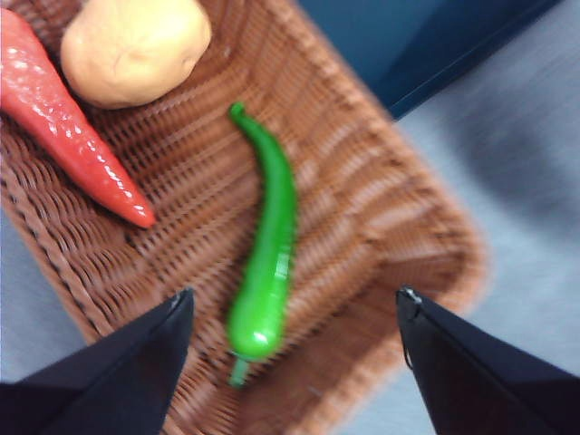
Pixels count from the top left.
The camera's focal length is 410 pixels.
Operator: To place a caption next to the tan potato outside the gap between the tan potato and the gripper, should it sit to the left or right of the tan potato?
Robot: left
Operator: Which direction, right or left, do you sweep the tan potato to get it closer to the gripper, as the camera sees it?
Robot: right
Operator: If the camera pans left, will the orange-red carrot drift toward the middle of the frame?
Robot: yes
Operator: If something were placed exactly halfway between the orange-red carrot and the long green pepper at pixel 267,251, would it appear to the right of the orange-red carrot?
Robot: yes
